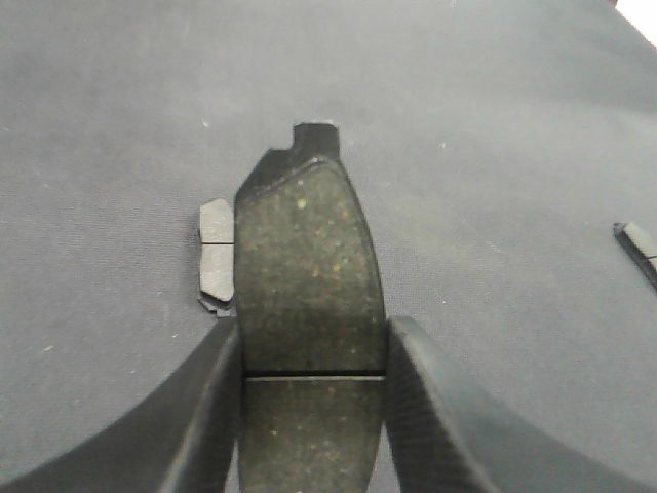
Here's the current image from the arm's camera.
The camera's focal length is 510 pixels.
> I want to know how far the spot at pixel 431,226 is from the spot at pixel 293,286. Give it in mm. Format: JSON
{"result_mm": 401}
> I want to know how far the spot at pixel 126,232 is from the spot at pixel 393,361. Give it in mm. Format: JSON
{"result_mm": 335}
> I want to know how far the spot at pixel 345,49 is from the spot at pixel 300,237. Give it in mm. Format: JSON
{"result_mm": 610}
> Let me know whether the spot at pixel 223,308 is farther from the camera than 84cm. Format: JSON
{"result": false}
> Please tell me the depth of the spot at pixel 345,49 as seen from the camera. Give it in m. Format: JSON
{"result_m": 0.677}
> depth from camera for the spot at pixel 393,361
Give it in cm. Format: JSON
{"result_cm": 11.4}
